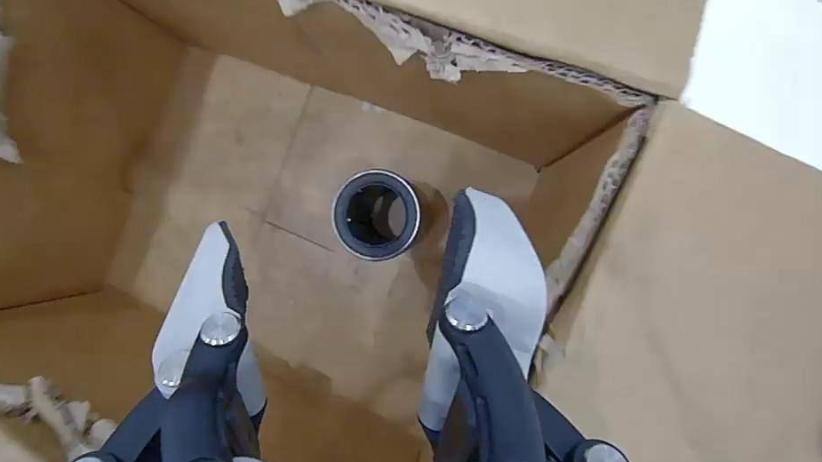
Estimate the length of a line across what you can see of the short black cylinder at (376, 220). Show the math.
True size ≈ 5.0 cm
Edges: (376, 170), (376, 259)
Size in the image = 259 − 170 = 89 px
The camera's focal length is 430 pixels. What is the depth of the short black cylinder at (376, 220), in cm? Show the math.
Depth = focal length × true size ÷ size in the image = 430 × 5.0 ÷ 89 = 24.2 cm
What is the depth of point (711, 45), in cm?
27.1
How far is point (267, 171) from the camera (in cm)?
32.3
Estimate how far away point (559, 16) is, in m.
0.139
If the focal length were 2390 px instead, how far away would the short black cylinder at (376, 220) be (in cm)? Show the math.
Depth = focal length × true size ÷ size in the image = 2390 × 5.0 ÷ 89 = 134.3 cm
